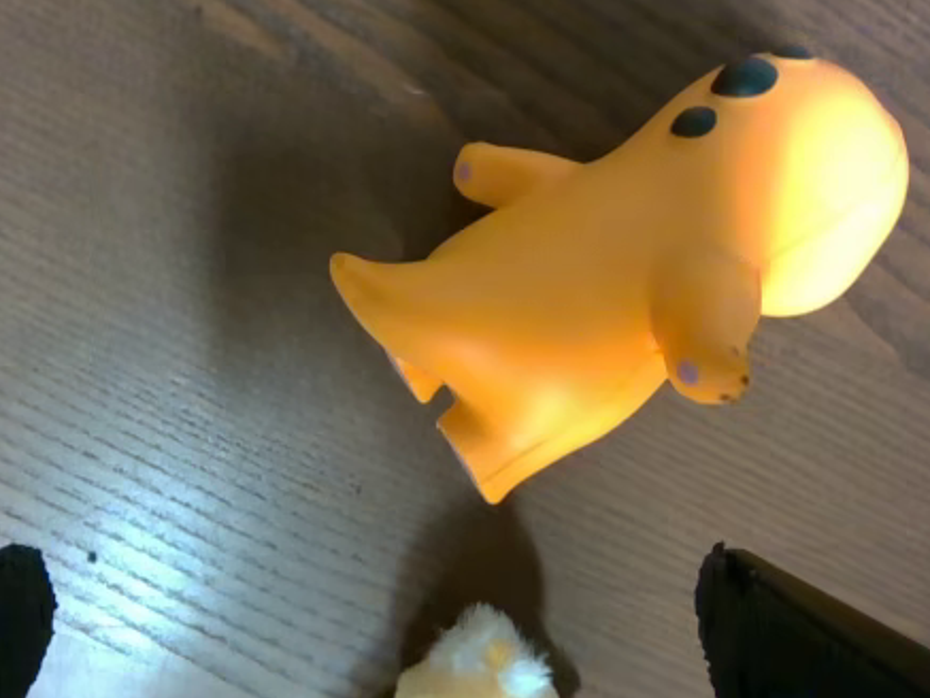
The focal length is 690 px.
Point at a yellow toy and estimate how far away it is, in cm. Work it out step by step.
Position in the image: (596, 294)
Endpoints: (395, 360), (902, 145)
Size in the image = √((902 − 395)² + (360 − 145)²) = 551 px
Actual size ≈ 13.0 cm
Distance = focal length × actual size ÷ size in the image = 690 × 13.0 ÷ 551 = 16.3 cm
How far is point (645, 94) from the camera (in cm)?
21.2
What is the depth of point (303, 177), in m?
0.20
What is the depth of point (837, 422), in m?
0.23
